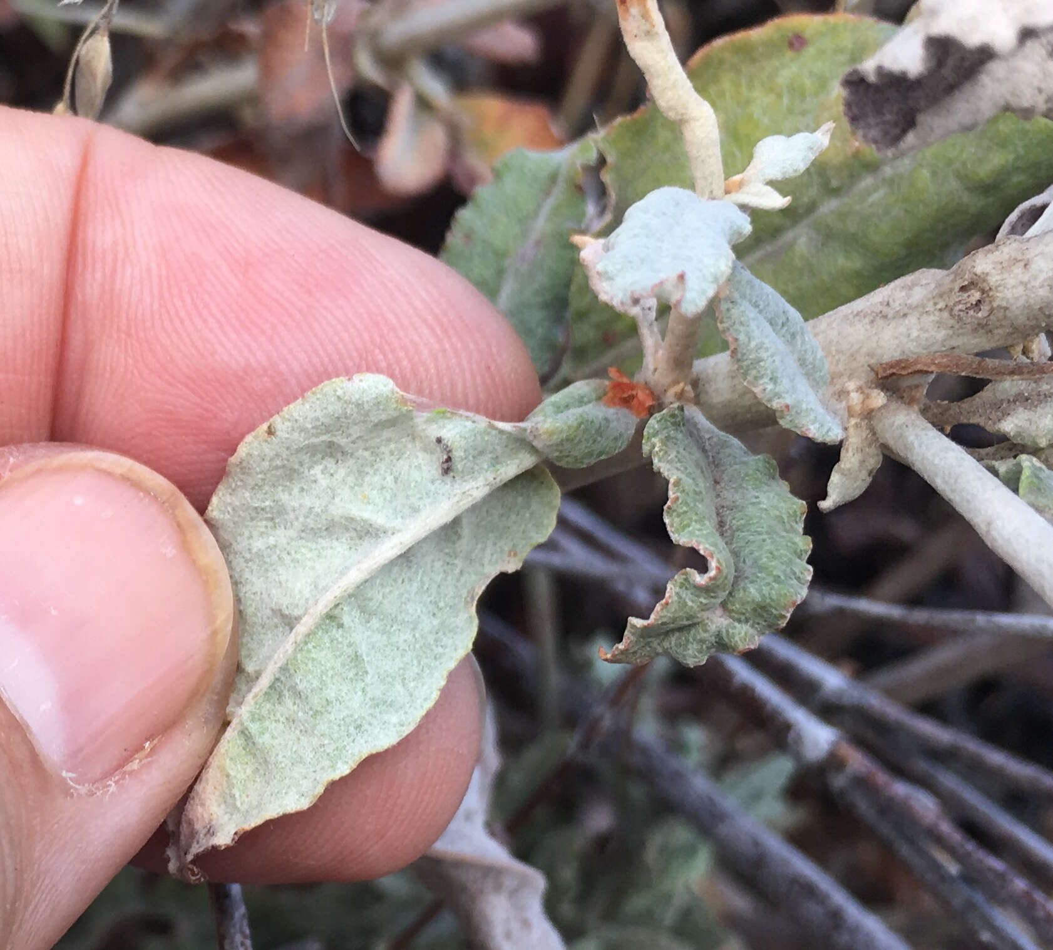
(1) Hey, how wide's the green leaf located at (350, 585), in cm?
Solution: roughly 1.6 cm
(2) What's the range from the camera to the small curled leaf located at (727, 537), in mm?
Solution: roughly 76 mm
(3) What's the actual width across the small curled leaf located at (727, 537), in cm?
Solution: roughly 0.7 cm
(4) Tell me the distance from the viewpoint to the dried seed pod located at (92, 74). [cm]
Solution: roughly 9.1 cm
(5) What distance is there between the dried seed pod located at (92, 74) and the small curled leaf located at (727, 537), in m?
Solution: roughly 0.049 m
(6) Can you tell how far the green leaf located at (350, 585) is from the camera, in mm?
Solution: roughly 82 mm
